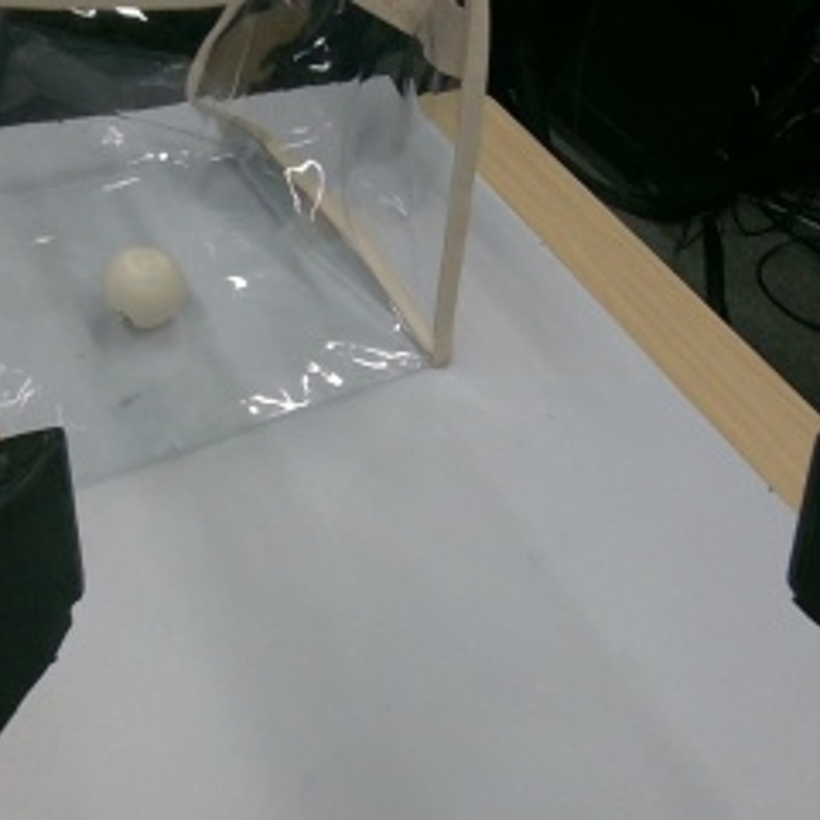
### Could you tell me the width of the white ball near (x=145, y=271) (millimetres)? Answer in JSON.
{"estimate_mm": 43}

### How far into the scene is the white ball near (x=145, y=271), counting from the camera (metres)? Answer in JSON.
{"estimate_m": 0.38}

